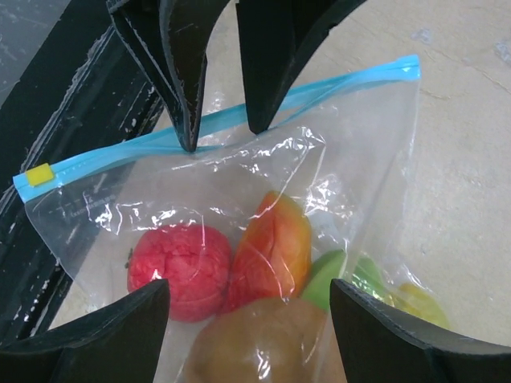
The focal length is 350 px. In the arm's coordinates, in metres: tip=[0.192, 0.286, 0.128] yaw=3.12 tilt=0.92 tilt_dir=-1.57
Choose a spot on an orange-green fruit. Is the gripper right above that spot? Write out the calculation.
Orange-green fruit: at (270, 265)
Spot straight below the gripper: (252, 276)
Gap right in the image ~ 0.012 m
Gap up in the image ~ 0.006 m
Image right, in the arm's axes = (cos(yaw), sin(yaw)) = (cos(3.12), sin(3.12)) = (-1.000, 0.022)
Image up, in the arm's axes = (-sin(yaw), cos(yaw)) = (-0.022, -1.000)
Move = gap right * image right + gap up * image up = 0.012 * (-1.000, 0.022) + 0.006 * (-0.022, -1.000) = (-0.012, -0.006) m
Target = tip + move = (0.192, 0.286) + (-0.012, -0.006) = (0.180, 0.280) m
Distance to move = sqrt((-0.012)**2 + (-0.006)**2) = 0.013 m
Lined up (within 0.02 m)? 0.013 < 0.02, so yes
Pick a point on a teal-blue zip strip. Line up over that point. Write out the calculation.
Teal-blue zip strip: at (157, 144)
Spot straight below the gripper: (252, 276)
Gap right in the image ~ -0.054 m
Gap up in the image ~ 0.076 m
Image right, in the arm's axes = (cos(yaw), sin(yaw)) = (cos(3.12), sin(3.12)) = (-1.000, 0.022)
Image up, in the arm's axes = (-sin(yaw), cos(yaw)) = (-0.022, -1.000)
Move = gap right * image right + gap up * image up = -0.054 * (-1.000, 0.022) + 0.076 * (-0.022, -1.000) = (0.052, -0.077) m
Target = tip + move = (0.192, 0.286) + (0.052, -0.077) = (0.244, 0.209) m
Distance to move = sqrt(0.052**2 + (-0.077)**2) = 0.093 m
Lined up already (within 0.02 m)? 0.093 >= 0.02, so no
